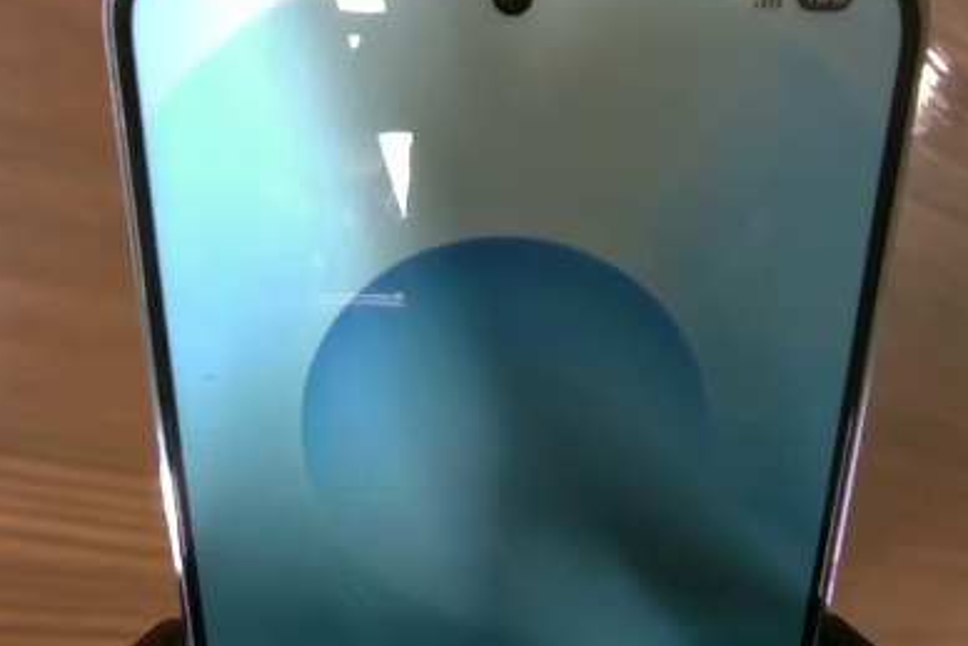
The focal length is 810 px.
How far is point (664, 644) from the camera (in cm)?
9.0
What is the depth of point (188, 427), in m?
0.082
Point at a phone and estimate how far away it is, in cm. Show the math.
Location: (512, 150)
Edge pixels: (155, 377), (864, 377)
Span in the image = 864 - 155 = 709 px
True span ≈ 7.1 cm
Distance = focal length · true span / span in the image = 810 · 7.1 / 709 = 8.1 cm
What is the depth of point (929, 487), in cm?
25.0
